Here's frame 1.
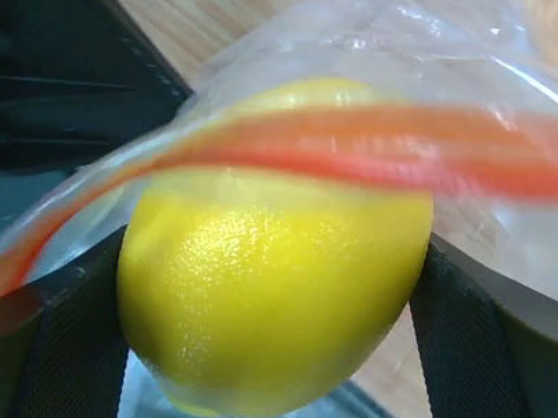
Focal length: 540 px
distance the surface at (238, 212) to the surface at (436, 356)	6 centimetres.
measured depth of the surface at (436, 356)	12 centimetres.
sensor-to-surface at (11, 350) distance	8 centimetres.
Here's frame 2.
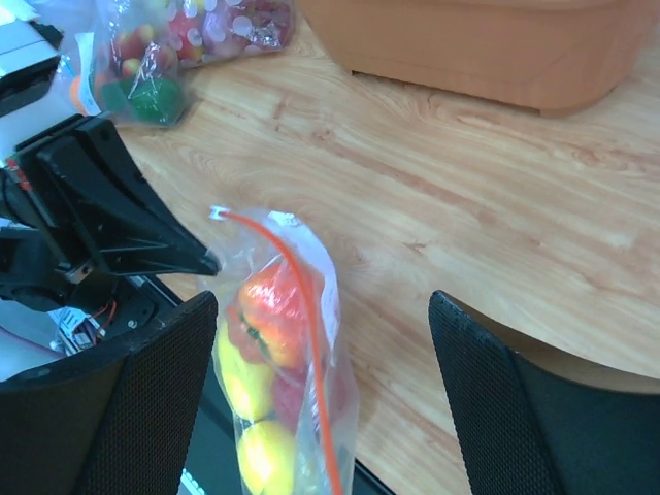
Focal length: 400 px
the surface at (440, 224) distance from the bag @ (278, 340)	22 centimetres.
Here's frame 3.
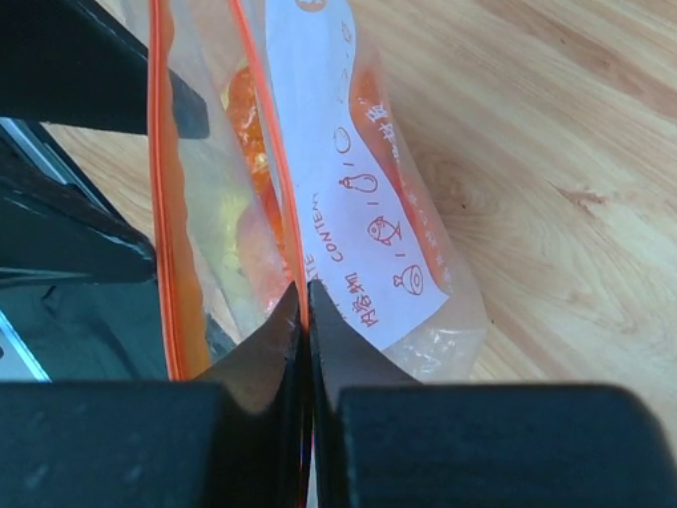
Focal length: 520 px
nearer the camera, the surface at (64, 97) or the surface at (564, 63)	The surface at (64, 97).
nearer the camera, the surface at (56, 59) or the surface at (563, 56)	The surface at (56, 59).
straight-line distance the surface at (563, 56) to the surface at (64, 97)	25 centimetres.
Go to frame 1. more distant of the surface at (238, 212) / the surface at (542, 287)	The surface at (542, 287).
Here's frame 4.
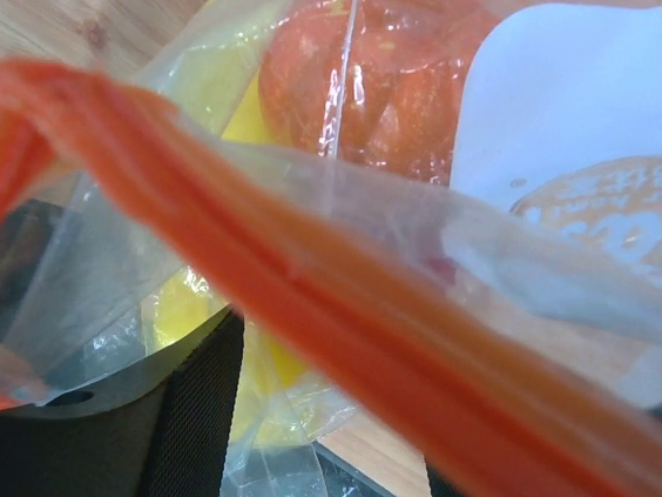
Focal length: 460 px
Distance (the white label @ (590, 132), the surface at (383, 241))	9 centimetres.
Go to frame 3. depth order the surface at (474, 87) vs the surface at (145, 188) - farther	The surface at (145, 188).
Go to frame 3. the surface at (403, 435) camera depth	3 centimetres.
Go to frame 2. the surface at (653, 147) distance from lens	36 centimetres.
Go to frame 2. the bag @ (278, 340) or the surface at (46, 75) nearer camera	The surface at (46, 75).
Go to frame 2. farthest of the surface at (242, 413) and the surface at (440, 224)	The surface at (440, 224).
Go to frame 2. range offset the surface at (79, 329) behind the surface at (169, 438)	45 centimetres.
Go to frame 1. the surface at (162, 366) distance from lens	11 centimetres.
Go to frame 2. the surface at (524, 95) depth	38 centimetres.
